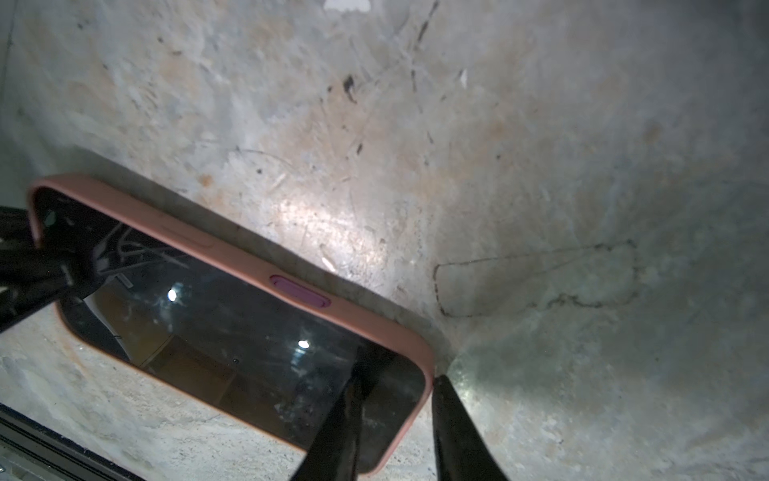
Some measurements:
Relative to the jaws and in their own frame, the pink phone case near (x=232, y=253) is 5.3 cm to the left, 4.2 cm up and 1.7 cm forward.
